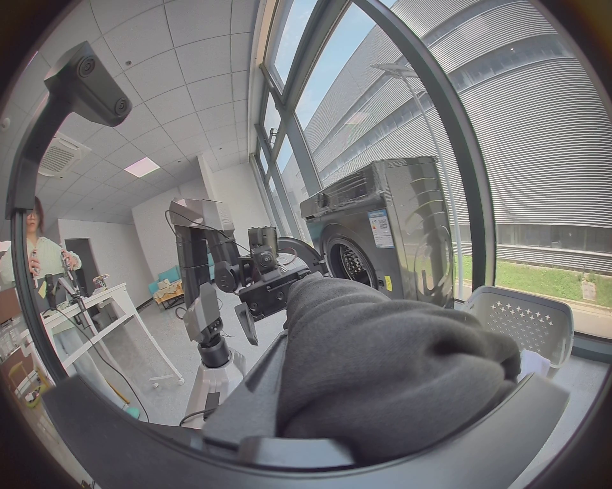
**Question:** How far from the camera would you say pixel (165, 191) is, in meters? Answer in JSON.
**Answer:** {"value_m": 4.089}

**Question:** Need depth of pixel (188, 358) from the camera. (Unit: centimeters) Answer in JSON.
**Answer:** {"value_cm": 109.0}

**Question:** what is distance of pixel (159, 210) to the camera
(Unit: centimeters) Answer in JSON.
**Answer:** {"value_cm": 400.3}

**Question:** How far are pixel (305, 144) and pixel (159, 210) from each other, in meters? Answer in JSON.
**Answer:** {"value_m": 5.006}

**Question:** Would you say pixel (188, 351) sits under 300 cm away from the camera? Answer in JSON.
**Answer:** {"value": true}

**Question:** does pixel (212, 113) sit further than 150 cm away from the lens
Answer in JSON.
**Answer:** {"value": true}

